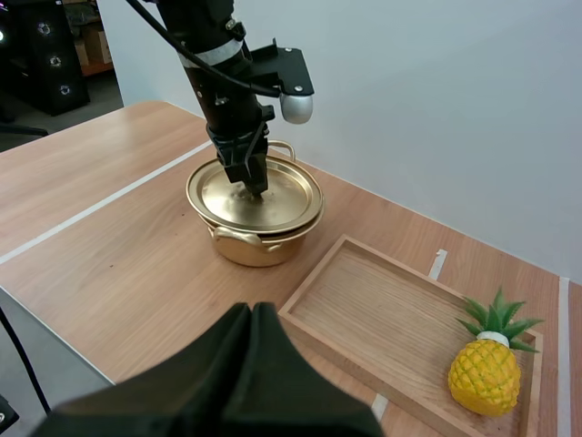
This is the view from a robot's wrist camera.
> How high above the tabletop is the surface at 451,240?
It's 0.0 centimeters up.
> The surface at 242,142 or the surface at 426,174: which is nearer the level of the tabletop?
It's the surface at 426,174.
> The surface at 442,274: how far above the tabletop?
It's 0.0 centimeters up.
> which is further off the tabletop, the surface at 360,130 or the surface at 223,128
It's the surface at 223,128.
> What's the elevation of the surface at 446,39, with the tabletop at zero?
Its height is 25.3 centimeters.
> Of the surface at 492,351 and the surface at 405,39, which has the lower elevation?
The surface at 492,351 is lower.
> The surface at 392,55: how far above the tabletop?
It's 21.8 centimeters up.
